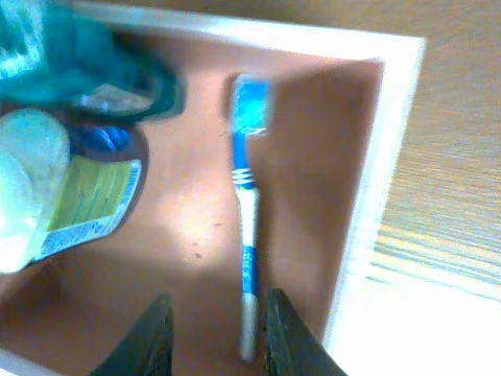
gap between jaw tips and the toothbrush seen at (252, 88)? Report lengths in cm. Just the number.
15.5

